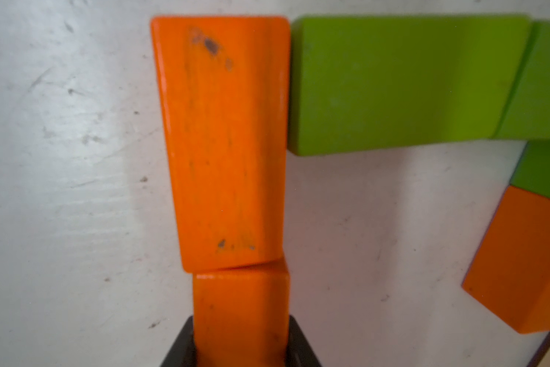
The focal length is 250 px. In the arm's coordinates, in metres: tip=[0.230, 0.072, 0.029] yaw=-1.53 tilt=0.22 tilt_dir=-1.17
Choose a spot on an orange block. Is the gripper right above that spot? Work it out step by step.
Orange block: at (224, 139)
Spot straight below the gripper: (246, 329)
Gap right in the picture ~ -0.008 m
Gap up in the picture ~ 0.071 m
Picture right, in the arm's axes = (cos(yaw), sin(yaw)) = (cos(-1.53), sin(-1.53)) = (0.041, -0.999)
Picture up, in the arm's axes = (-sin(yaw), cos(yaw)) = (0.999, 0.041)
Move = gap right * picture right + gap up * picture up = -0.008 * (0.041, -0.999) + 0.071 * (0.999, 0.041) = (0.071, 0.011) m
New position = tip + move = (0.230, 0.072) + (0.071, 0.011) = (0.301, 0.083) m
Distance to move = sqrt(0.071**2 + 0.011**2) = 0.072 m
Lined up (within 0.02 m)? 0.072 >= 0.02, so no
